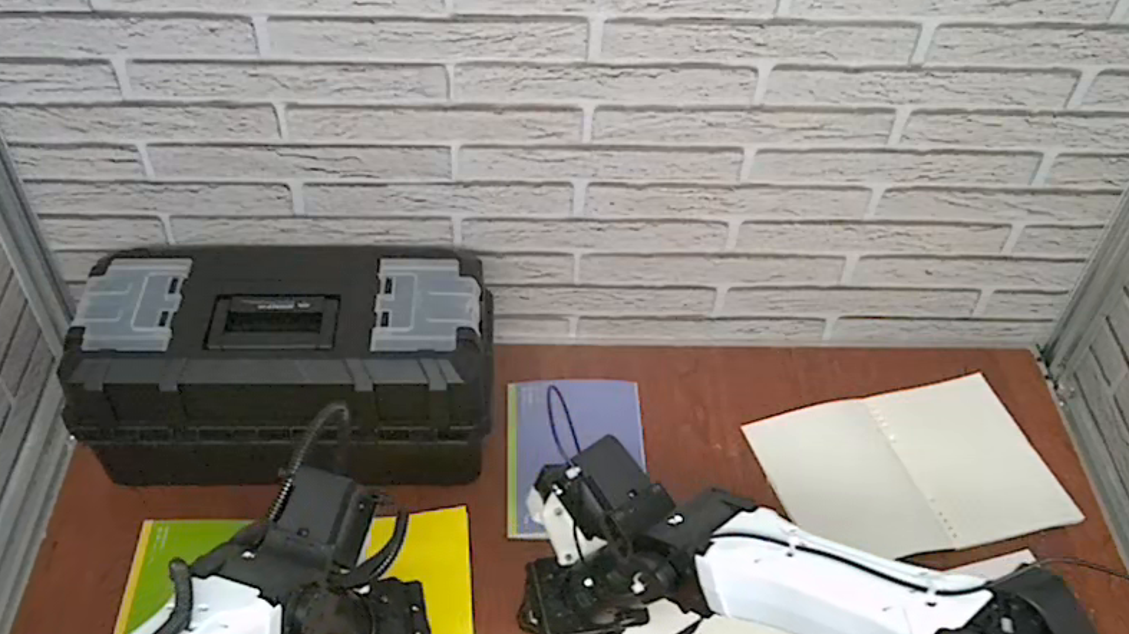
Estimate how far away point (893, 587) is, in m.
0.573
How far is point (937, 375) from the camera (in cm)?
123.2
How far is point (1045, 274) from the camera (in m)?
1.194
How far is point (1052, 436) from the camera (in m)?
1.157
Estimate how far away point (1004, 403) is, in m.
1.176
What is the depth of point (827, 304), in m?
1.228
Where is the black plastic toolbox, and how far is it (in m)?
(197, 365), 0.971 m
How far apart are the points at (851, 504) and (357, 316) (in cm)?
54.6
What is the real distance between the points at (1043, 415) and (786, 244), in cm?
35.2
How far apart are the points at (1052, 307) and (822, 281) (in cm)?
28.0
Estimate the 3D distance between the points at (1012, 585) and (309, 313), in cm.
69.2
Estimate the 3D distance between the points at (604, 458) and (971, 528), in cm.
52.0
